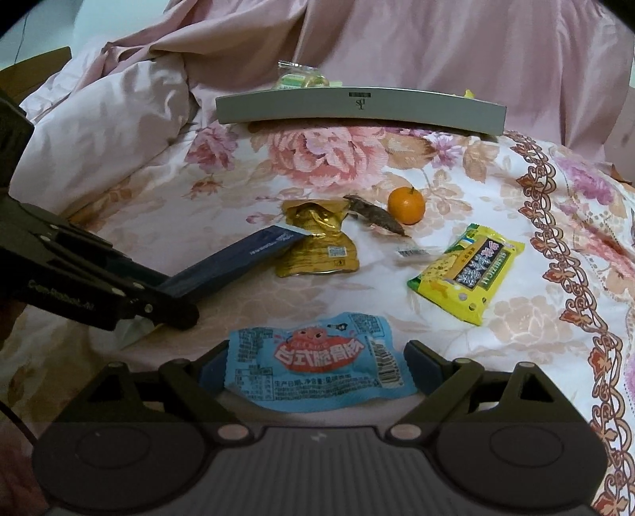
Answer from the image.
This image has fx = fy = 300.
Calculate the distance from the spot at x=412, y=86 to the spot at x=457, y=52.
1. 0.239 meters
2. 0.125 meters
2
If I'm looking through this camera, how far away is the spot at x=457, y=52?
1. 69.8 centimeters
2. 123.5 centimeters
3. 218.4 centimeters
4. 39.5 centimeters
4
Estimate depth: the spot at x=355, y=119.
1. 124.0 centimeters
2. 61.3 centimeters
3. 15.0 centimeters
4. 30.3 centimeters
4
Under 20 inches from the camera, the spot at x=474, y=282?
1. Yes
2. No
1
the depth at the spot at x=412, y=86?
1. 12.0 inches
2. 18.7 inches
2
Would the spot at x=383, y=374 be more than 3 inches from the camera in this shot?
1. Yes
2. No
1
